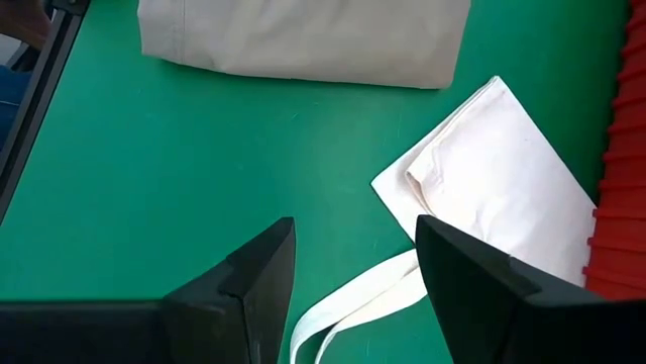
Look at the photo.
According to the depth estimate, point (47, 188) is 0.269 m from the camera.
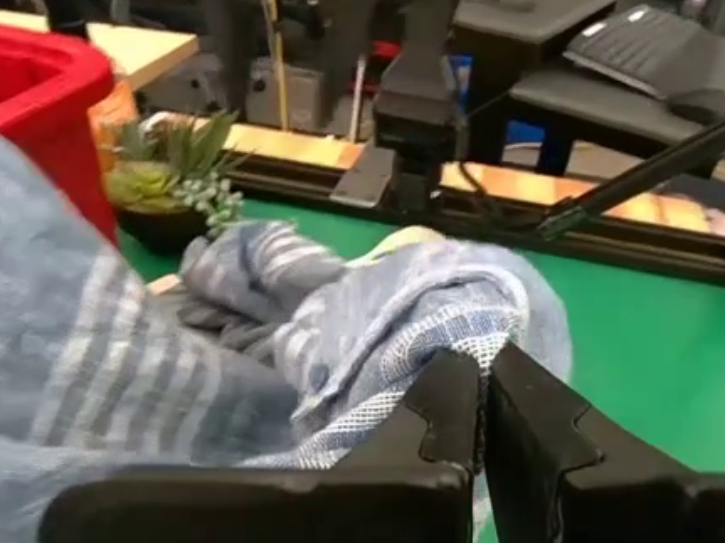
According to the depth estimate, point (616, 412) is 0.398 m from the camera.
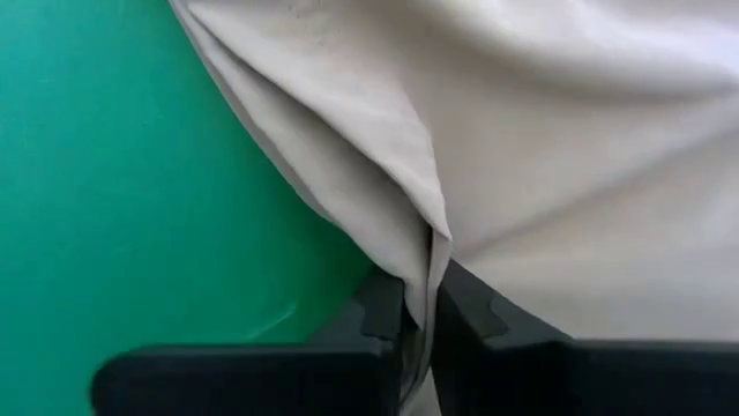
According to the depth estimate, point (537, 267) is 0.114 m from the camera.
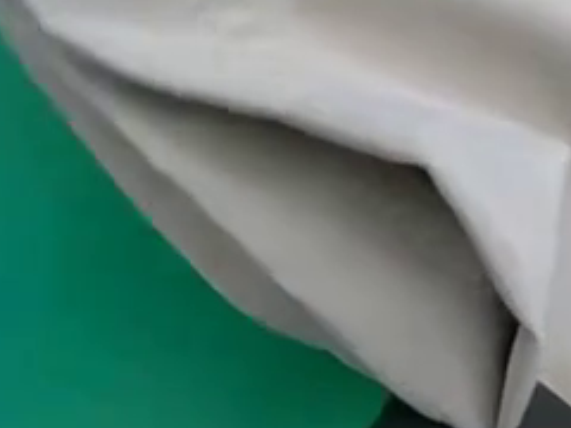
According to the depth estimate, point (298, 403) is 0.215 m from the camera.
